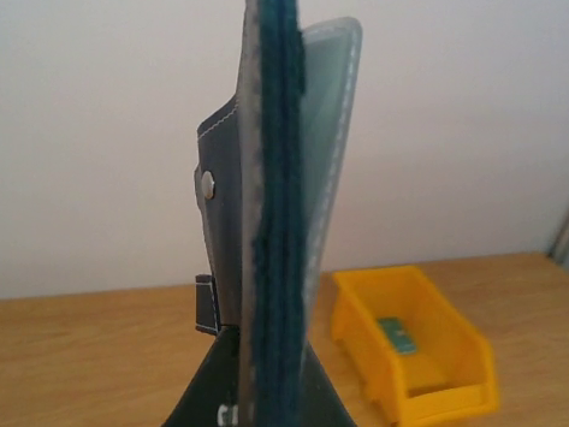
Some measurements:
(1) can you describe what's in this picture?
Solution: A dark wallet-like item with a metal snap is held upright close to the camera, with a yellow open bin holding a small green item on a wooden surface behind it and a pale wall at the back.
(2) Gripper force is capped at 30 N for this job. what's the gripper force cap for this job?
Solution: The gripper force is capped at 30 N.
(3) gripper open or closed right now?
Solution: Closed, or nearly so
(4) which one closer to camera, the spot seen at column 274, row 203 or pixel column 69, row 12? Reply in plain English.
Solution: The spot seen at column 274, row 203 is nearer the lens.
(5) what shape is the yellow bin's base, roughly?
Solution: Roughly rectangular
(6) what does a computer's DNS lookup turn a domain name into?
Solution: An IP address
